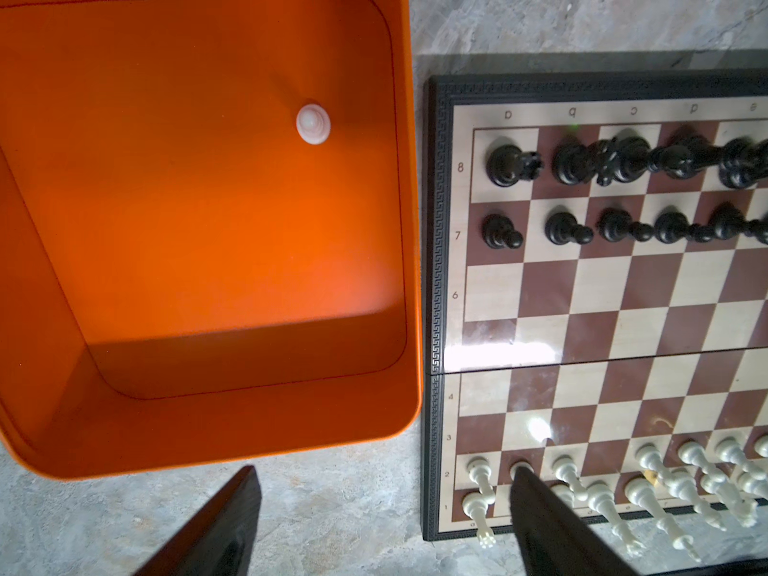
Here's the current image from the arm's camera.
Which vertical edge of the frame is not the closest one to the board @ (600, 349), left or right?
left
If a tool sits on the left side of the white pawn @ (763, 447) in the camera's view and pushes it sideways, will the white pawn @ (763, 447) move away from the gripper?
yes
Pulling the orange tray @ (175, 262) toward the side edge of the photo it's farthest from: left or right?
right
